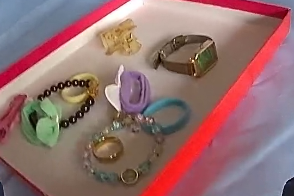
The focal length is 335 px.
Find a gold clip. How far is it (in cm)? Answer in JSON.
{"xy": [120, 35], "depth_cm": 34.7}
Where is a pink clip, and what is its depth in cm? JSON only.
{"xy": [5, 122], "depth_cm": 28.1}
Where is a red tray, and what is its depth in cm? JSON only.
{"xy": [264, 54], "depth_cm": 27.8}
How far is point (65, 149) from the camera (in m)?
0.255
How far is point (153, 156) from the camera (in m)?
0.230
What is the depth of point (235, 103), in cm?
25.0
